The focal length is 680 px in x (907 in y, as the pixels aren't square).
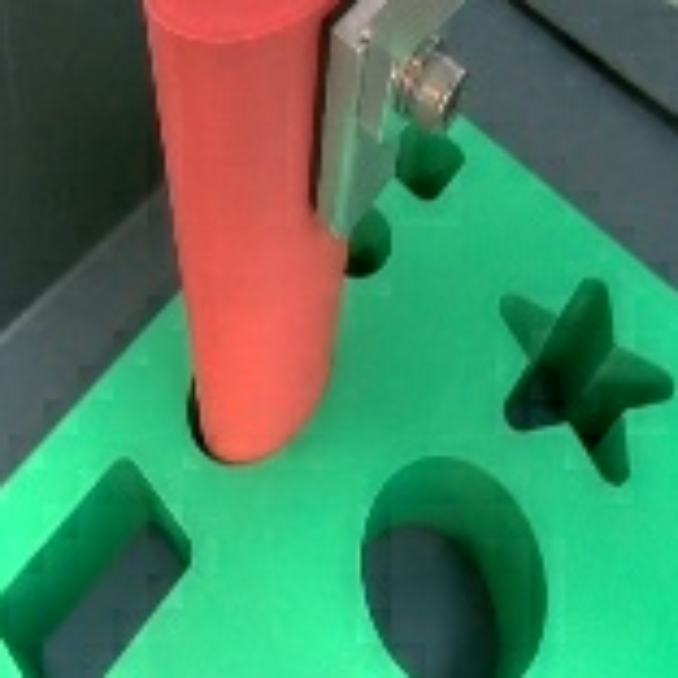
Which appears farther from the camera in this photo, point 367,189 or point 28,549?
point 28,549

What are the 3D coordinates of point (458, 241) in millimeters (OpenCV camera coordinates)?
(42, -26, 248)

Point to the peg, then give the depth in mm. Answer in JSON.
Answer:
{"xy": [254, 141], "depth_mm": 113}

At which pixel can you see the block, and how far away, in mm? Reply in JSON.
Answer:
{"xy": [219, 575], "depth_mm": 196}

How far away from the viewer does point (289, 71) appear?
0.10 metres

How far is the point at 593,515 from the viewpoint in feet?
0.71

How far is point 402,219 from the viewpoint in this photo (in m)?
0.25

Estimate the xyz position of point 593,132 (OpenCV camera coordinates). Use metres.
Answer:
(0.121, -0.075, 0.340)

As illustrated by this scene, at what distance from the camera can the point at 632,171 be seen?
1.090 ft

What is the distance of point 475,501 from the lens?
23.0 centimetres

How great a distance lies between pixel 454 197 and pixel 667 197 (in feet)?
0.43

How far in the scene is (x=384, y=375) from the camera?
0.23 metres

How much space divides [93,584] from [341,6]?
0.19 metres

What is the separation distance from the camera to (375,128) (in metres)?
0.11

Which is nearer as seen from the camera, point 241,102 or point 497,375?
point 241,102

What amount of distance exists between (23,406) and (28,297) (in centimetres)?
3.5

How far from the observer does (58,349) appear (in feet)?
0.88

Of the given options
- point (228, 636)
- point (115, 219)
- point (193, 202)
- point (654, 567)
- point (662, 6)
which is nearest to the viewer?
point (193, 202)
